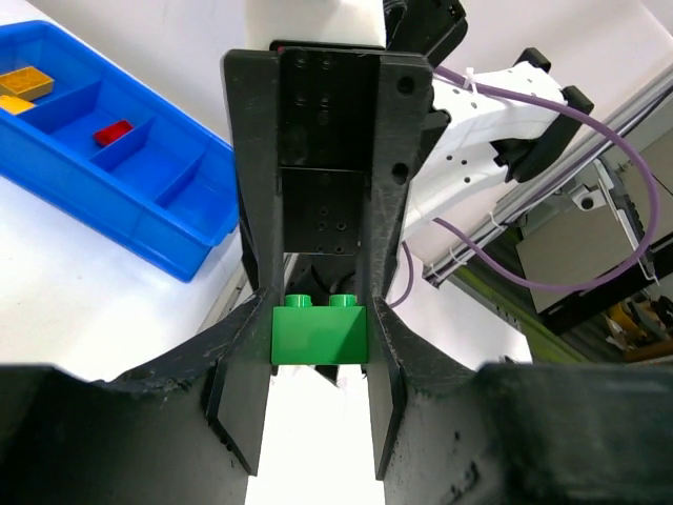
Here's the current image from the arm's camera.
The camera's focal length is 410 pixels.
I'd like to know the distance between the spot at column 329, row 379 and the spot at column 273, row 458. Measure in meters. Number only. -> 0.142
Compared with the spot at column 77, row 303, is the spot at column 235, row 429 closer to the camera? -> Yes
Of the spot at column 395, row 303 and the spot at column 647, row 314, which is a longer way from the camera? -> spot at column 647, row 314
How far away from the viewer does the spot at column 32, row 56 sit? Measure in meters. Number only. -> 0.539
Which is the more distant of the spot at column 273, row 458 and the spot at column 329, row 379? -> spot at column 329, row 379
